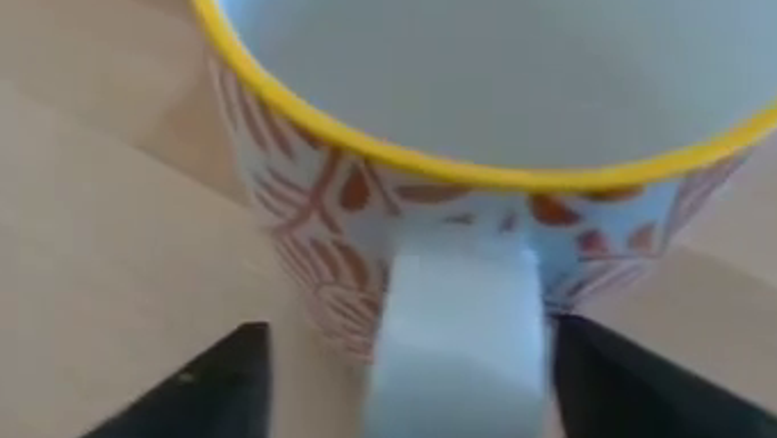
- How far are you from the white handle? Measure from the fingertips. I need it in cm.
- From the fingertips, the distance to the white handle comes to 2.6 cm.
